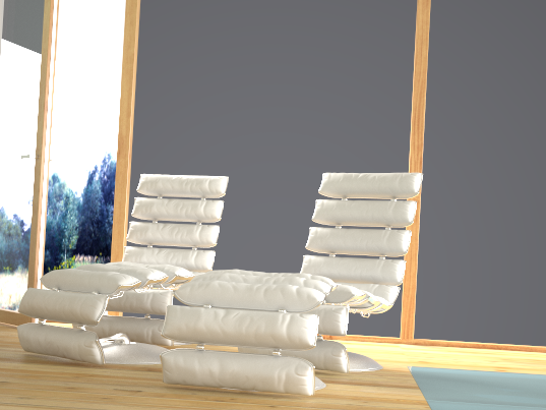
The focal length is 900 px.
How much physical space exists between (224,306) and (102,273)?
0.80 m

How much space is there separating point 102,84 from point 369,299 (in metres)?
28.6

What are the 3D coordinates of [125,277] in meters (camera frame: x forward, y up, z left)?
(3.83, -0.31, 0.63)

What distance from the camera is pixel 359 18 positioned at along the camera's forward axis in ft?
19.0

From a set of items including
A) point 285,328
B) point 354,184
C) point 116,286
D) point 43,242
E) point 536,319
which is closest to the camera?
point 285,328

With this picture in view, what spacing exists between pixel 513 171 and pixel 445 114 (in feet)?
1.82

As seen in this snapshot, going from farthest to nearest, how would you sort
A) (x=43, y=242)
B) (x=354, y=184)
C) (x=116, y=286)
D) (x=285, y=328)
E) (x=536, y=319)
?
(x=536, y=319) → (x=43, y=242) → (x=354, y=184) → (x=116, y=286) → (x=285, y=328)

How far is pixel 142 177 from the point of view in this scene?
551 centimetres

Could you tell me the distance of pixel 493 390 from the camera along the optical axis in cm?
368

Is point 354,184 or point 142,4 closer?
point 354,184

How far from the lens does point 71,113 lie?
29828mm

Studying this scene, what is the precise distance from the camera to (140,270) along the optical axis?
3.97m

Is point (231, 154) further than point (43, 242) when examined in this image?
Yes

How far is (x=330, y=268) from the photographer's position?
179 inches

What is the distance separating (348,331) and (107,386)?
2.68 metres

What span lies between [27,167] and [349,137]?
6.53 feet

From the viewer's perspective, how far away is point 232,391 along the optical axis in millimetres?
3267

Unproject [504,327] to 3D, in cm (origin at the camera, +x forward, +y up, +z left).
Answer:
(560, -76, -145)

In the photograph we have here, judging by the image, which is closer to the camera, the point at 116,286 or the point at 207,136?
the point at 116,286

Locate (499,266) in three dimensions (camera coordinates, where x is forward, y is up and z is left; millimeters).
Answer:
(5627, -383, -1419)

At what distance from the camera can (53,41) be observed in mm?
5288

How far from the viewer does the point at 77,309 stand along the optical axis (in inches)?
147

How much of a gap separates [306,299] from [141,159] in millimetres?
2849
